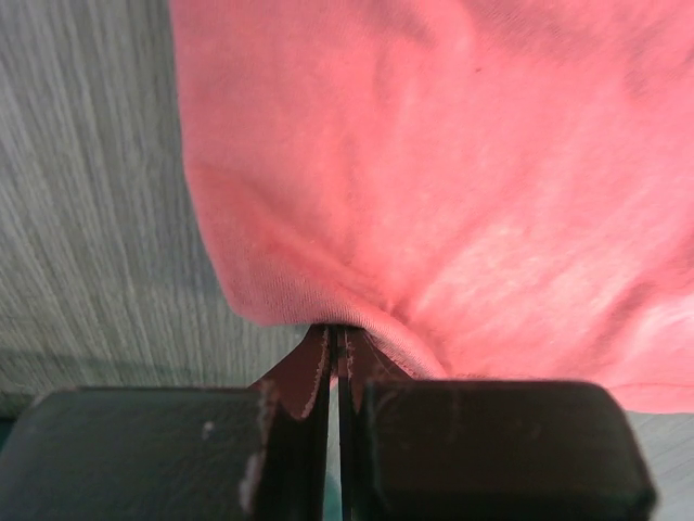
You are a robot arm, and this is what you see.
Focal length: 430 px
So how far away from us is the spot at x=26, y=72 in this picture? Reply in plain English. From the lens, the spot at x=26, y=72 is about 9.0 cm away.
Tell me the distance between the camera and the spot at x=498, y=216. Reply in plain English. The spot at x=498, y=216 lies at roughly 12.2 cm from the camera.
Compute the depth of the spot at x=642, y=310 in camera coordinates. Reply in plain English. Along the camera's viewing axis, the spot at x=642, y=310 is 15.2 cm out.
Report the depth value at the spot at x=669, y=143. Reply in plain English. The camera is separated from the spot at x=669, y=143 by 10.8 cm.
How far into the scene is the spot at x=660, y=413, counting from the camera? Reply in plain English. In camera coordinates, the spot at x=660, y=413 has a depth of 20.3 cm.
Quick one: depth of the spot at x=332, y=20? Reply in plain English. The camera's distance to the spot at x=332, y=20 comes out to 8.5 cm.
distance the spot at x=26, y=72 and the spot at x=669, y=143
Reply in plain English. A string stretched from the spot at x=26, y=72 to the spot at x=669, y=143 would measure 15.2 cm.
